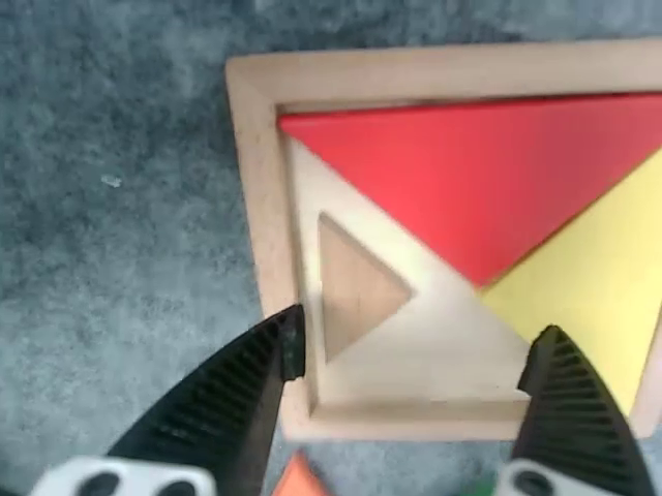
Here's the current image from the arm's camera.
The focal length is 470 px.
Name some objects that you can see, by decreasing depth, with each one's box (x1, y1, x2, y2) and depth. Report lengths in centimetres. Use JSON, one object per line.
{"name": "yellow triangle block", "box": [319, 214, 412, 361], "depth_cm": 14.0}
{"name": "yellow triangle block", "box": [482, 151, 662, 413], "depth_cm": 12.6}
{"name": "wooden puzzle tray", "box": [227, 39, 662, 440], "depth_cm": 11.8}
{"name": "red triangle block", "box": [279, 94, 662, 285], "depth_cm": 11.4}

